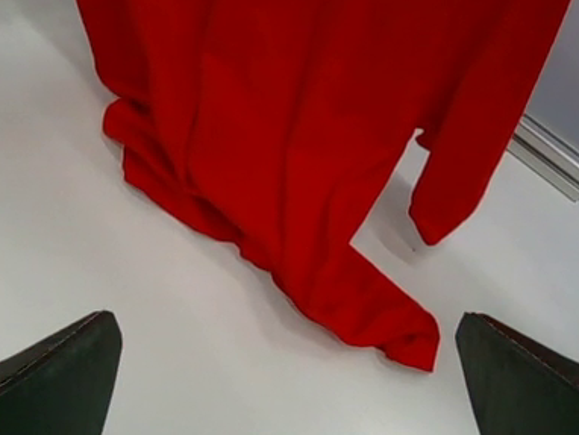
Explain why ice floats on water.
Ice floats because water expands as it freezes, making ice less dense than liquid water.
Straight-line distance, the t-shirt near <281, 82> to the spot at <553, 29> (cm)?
20.0
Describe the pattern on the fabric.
Plain, with no visible pattern
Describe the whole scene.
A piece of bright red fabric, possibly a garment, lies bunched and draped over a smooth whitish surface. Two dark gripper fingers reach in from the lower left and lower right corners. A strip of light gray, metallic-looking edging is visible at the right.
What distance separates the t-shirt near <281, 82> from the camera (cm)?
47.4
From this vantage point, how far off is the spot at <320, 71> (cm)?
46.2
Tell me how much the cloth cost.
I can't tell what the cloth cost from the photo.
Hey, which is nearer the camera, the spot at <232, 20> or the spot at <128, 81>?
spot at <232, 20>
